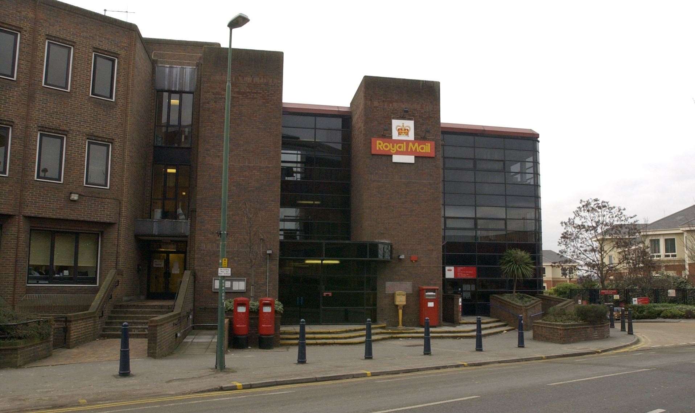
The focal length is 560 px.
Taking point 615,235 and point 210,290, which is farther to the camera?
point 615,235

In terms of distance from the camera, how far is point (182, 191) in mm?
24312

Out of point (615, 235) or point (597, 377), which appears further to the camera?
point (615, 235)

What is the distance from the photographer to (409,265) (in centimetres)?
2430

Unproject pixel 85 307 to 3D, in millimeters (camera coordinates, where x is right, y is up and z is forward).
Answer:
(-9184, -3535, 19547)

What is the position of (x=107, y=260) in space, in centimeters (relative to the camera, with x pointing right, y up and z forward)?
(-881, -199, 2047)

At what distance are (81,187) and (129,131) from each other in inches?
111

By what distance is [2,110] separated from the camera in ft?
61.3

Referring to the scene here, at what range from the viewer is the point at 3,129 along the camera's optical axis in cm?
1891

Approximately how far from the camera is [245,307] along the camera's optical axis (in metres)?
17.8

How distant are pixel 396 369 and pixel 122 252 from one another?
39.3 ft

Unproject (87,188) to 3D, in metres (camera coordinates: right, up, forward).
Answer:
(-9.43, 0.65, 20.23)

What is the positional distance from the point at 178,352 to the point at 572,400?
36.6 feet

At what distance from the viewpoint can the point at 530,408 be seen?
9.22 metres

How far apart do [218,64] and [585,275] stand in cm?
3249

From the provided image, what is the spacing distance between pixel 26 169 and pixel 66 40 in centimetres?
493

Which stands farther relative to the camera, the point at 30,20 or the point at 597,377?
the point at 30,20

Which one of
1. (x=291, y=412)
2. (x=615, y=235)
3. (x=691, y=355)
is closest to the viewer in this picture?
(x=291, y=412)

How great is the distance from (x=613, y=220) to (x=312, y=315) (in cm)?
2439

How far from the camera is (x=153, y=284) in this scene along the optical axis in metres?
24.1

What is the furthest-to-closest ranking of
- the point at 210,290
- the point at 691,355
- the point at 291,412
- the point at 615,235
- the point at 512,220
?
1. the point at 615,235
2. the point at 512,220
3. the point at 210,290
4. the point at 691,355
5. the point at 291,412

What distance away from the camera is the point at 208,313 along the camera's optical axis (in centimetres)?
2125

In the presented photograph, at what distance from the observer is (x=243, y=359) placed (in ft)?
51.2
